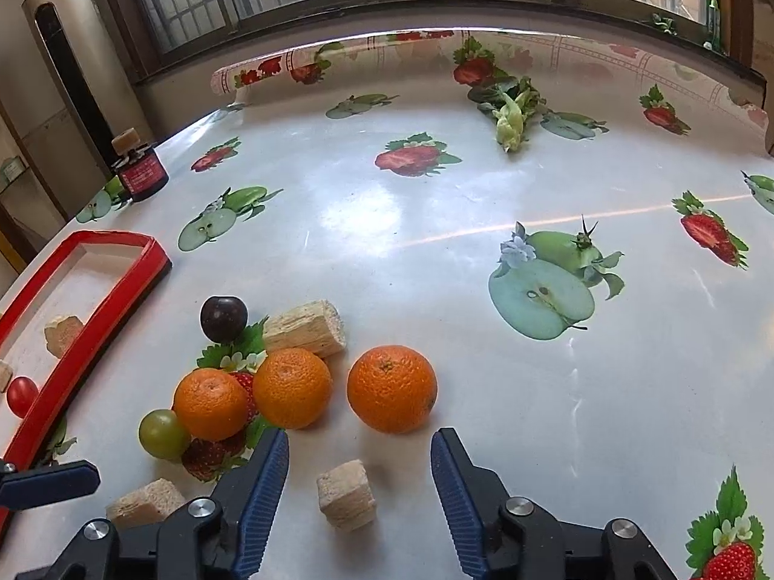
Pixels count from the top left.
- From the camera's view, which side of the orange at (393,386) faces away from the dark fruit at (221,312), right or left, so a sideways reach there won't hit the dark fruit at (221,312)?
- right
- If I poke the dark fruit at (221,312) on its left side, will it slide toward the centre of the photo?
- yes
